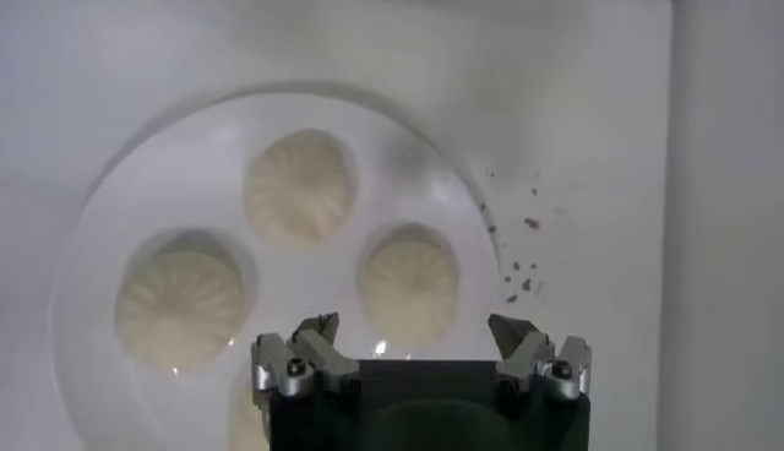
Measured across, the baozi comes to 8.7 cm.
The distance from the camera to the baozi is 33.5 cm.
